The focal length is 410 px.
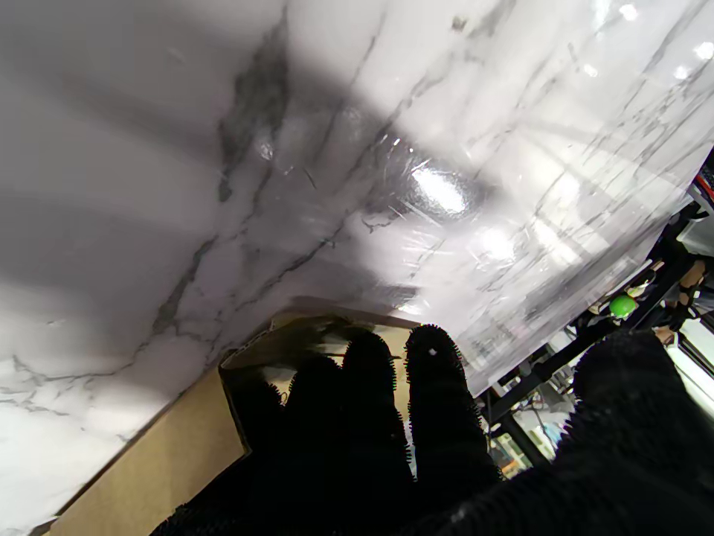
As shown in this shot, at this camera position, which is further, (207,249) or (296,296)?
(296,296)

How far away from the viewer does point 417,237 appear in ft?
0.470

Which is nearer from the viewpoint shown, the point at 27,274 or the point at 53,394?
the point at 27,274

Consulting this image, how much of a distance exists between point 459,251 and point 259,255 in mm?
100

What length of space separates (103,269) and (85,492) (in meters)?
0.109

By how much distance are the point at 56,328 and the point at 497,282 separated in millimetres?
222

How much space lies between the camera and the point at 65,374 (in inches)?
3.79

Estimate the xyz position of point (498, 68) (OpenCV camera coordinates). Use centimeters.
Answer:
(3.5, -4.9, 9.9)

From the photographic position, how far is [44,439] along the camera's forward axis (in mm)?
111

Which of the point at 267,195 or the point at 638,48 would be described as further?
the point at 638,48

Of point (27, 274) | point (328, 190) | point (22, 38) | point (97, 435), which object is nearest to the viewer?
point (22, 38)

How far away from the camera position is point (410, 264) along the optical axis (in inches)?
6.22

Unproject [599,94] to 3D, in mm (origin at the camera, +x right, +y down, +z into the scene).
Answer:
(84, -60, 139)

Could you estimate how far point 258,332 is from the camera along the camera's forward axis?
0.419 feet

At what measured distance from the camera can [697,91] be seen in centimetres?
19.3

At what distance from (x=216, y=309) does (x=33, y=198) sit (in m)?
0.054

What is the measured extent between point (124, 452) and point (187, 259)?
0.276 ft

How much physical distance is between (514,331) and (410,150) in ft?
1.315

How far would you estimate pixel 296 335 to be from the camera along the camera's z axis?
12.9 centimetres

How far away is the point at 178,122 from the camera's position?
6.6 centimetres

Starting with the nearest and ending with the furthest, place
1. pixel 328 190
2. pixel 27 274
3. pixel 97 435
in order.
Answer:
pixel 27 274, pixel 328 190, pixel 97 435

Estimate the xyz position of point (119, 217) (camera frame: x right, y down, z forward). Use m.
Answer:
(-0.042, -0.009, 0.073)

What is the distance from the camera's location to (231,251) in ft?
0.316
